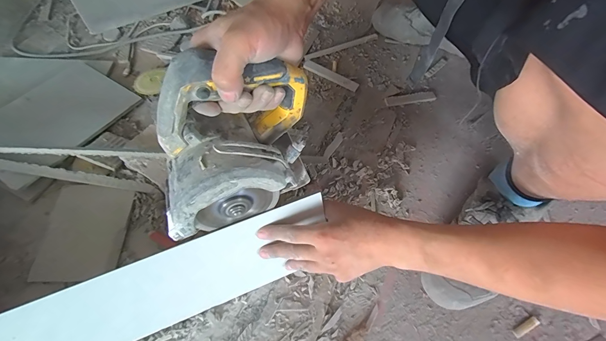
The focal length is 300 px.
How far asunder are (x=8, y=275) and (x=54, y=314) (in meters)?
0.207

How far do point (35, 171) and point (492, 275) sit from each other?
26.06 inches

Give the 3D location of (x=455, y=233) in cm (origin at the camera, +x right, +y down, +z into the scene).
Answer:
(15.8, 6.5, 30.7)

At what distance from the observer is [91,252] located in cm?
45.4

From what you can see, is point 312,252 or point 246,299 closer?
point 312,252

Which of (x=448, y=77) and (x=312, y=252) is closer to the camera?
(x=312, y=252)

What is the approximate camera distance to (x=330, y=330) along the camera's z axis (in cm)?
39.9

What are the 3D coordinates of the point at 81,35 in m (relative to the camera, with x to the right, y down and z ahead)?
(-0.527, -0.322, 0.708)

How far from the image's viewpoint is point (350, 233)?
335 mm

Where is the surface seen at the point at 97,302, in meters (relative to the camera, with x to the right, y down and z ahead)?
(-0.234, 0.151, 0.338)

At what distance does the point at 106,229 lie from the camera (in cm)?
46.7

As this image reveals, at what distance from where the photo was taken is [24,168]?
487 millimetres

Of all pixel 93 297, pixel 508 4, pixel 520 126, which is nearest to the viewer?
pixel 508 4

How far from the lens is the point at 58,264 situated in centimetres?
44.8

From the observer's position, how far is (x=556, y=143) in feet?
0.620

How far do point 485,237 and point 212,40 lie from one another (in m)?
0.315

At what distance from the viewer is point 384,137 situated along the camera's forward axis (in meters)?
0.544

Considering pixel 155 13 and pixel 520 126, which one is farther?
pixel 155 13

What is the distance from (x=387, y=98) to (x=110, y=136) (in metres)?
0.526

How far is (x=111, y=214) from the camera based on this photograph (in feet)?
1.568

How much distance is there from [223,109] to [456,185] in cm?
41.4

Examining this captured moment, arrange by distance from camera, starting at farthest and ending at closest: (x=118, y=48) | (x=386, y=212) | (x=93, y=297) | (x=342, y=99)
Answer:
(x=118, y=48)
(x=342, y=99)
(x=386, y=212)
(x=93, y=297)

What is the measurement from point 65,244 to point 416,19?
0.765 metres
